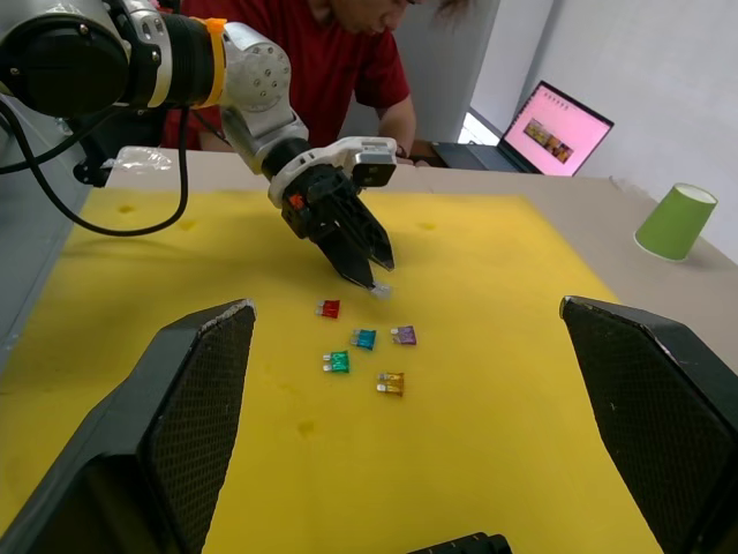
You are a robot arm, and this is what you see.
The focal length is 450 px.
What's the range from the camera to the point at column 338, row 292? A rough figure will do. 39 centimeters
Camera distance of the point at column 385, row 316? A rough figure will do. 37 centimeters
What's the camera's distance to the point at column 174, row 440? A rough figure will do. 6 centimeters
